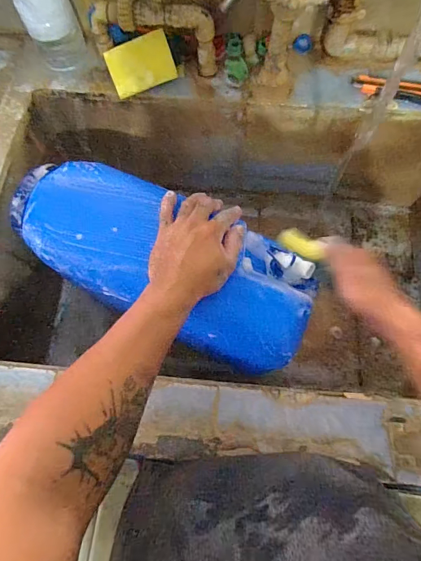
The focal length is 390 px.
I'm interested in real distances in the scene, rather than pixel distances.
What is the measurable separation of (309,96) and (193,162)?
0.262m

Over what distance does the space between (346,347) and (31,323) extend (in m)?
0.591

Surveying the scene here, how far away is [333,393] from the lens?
489 millimetres

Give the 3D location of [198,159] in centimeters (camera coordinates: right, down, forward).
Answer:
(-2.5, -24.6, 76.5)

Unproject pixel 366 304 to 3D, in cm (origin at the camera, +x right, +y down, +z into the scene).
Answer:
(16.8, 2.4, 42.8)

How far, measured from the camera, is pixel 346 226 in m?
0.838

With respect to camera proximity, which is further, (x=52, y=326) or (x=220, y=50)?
(x=52, y=326)

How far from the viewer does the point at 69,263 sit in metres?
0.499

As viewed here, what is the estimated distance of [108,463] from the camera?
313mm

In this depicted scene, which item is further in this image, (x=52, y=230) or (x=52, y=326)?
(x=52, y=326)

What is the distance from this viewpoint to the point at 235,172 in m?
0.790

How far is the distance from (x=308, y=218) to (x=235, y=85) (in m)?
0.342

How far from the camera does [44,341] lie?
0.747 metres

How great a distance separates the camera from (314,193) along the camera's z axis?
0.810 metres

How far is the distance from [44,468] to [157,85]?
554 millimetres

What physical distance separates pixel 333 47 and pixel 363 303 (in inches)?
17.02

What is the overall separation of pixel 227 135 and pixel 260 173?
0.134 m

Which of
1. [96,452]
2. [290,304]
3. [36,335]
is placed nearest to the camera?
[96,452]

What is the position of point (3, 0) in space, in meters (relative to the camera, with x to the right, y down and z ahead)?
(-0.336, -0.454, 0.583)

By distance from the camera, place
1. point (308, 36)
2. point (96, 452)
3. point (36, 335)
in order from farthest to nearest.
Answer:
point (36, 335) > point (308, 36) > point (96, 452)

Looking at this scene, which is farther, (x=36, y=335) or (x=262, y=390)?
(x=36, y=335)

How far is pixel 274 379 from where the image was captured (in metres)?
0.742

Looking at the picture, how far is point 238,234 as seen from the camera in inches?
18.62
